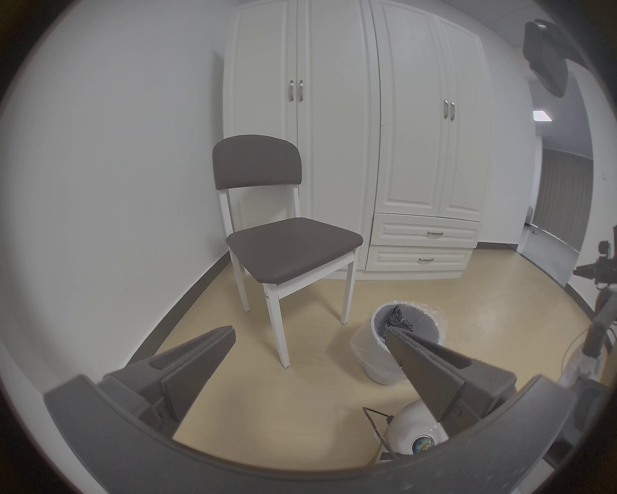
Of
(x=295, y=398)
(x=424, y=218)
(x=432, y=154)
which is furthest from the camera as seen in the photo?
(x=424, y=218)

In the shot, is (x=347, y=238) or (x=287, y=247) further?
(x=347, y=238)

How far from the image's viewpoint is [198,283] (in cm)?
88.4

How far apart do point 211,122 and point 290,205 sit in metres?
0.84

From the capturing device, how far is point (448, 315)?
70.7 centimetres

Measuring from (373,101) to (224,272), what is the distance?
1368 mm

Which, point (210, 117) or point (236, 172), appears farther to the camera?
point (210, 117)

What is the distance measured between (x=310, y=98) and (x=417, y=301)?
1.20 m

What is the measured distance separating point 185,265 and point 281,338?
0.69 m

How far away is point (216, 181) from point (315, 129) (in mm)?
513

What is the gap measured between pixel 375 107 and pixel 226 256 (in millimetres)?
1331

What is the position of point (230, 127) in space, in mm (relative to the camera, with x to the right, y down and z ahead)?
(-400, -621, 701)

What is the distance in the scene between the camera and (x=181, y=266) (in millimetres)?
760

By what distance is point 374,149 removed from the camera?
2.305 feet

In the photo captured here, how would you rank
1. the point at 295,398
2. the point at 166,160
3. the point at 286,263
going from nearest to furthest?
the point at 286,263 → the point at 295,398 → the point at 166,160

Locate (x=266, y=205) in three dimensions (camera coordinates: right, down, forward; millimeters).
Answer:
(-222, -230, 865)

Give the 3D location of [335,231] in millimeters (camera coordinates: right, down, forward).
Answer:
(100, -59, 599)

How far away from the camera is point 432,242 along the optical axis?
859 millimetres

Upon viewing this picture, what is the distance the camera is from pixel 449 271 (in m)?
0.95

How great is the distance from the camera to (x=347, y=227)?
89.3cm

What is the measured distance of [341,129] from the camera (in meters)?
0.68

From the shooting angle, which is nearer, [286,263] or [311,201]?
[286,263]

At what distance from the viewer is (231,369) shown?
0.52m
